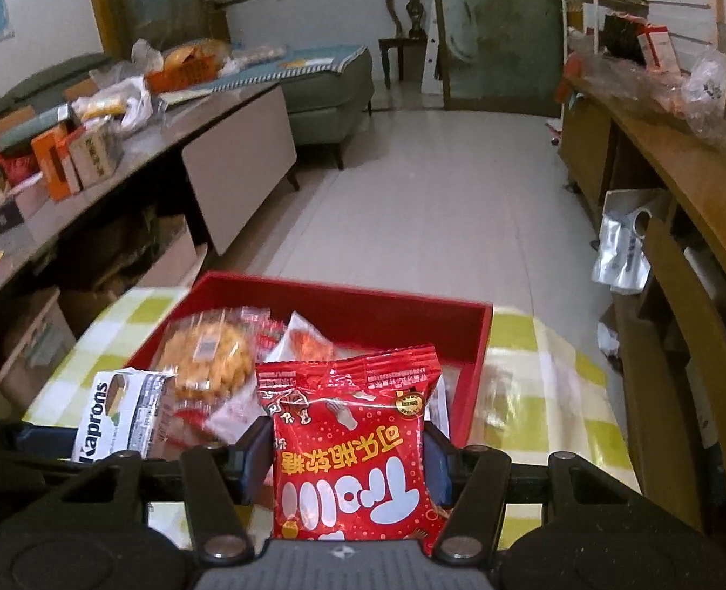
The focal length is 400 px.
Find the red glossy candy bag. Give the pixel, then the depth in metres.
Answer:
(352, 446), 0.124 metres

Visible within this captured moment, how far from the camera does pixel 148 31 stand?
2.015 metres

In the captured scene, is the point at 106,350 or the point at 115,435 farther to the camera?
the point at 106,350

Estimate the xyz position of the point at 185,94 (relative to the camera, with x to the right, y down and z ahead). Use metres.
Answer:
(-0.565, -0.673, 1.114)

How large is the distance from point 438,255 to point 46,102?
6.498 feet

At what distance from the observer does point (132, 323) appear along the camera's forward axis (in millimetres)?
457

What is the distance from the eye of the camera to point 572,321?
74.5 centimetres

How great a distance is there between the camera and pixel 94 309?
0.597m

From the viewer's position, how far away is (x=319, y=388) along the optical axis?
0.137 meters

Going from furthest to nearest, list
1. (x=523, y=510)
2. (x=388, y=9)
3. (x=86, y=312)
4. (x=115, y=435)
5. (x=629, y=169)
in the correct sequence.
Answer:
1. (x=388, y=9)
2. (x=629, y=169)
3. (x=86, y=312)
4. (x=523, y=510)
5. (x=115, y=435)

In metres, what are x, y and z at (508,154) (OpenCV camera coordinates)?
(0.577, -0.568, 1.466)

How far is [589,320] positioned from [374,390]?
76.4 centimetres

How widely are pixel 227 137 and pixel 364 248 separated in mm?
435

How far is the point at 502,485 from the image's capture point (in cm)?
7.4

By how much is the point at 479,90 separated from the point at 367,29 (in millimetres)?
1364

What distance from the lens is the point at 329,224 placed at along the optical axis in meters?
1.131

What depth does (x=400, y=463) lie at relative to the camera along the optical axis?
0.391 ft
